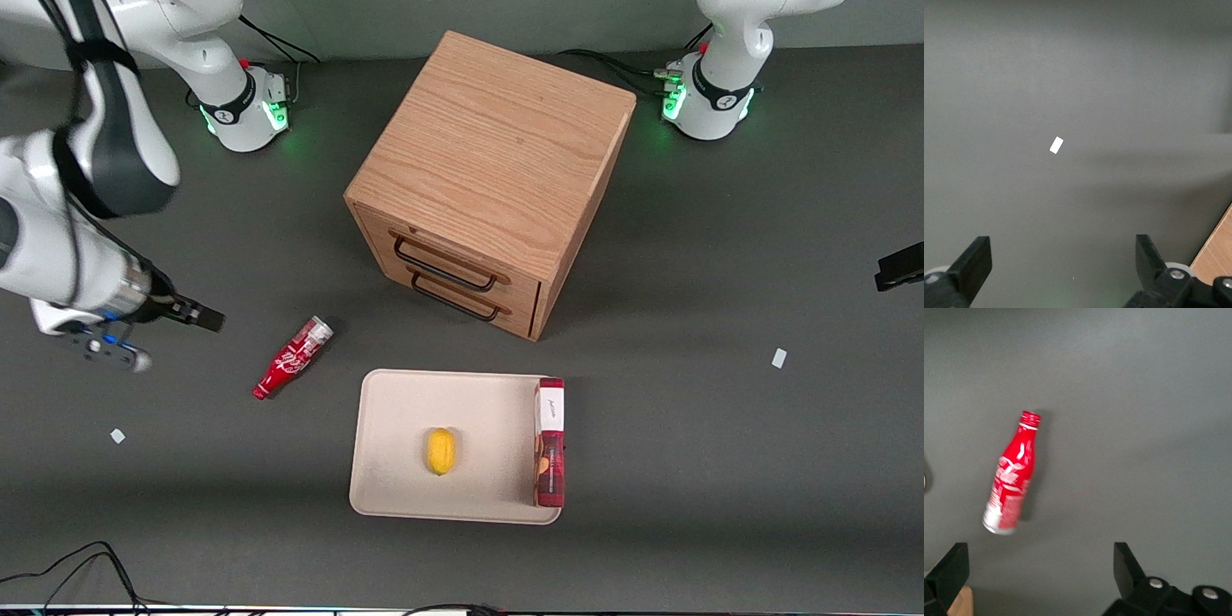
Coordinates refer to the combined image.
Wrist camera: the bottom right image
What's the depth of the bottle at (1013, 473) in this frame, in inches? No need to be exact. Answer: 14 inches
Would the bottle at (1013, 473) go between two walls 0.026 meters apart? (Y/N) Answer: N
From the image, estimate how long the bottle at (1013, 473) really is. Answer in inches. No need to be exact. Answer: 7 inches
